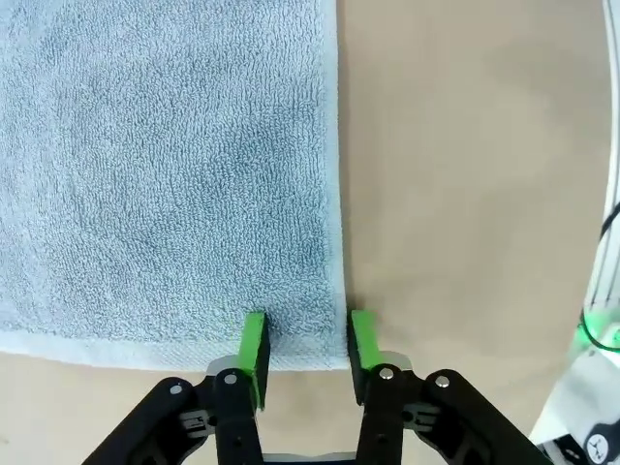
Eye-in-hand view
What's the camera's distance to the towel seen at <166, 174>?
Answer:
approximately 13cm
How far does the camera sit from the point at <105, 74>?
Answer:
approximately 12cm
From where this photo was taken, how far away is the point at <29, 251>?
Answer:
approximately 14cm
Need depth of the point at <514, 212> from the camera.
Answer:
approximately 14cm
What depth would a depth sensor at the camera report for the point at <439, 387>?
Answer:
approximately 10cm
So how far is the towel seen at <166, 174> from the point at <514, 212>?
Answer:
approximately 15cm
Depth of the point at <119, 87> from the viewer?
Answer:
approximately 12cm
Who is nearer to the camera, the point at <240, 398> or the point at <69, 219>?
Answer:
the point at <240, 398>
